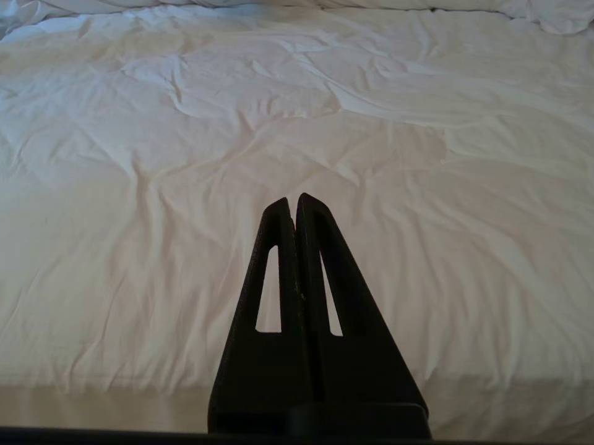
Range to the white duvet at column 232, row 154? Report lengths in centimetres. 58.4 cm
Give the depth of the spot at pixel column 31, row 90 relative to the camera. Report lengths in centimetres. 70.6 cm
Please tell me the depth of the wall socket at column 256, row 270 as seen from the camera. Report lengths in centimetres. not in view
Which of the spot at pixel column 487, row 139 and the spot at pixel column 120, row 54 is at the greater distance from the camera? the spot at pixel column 120, row 54
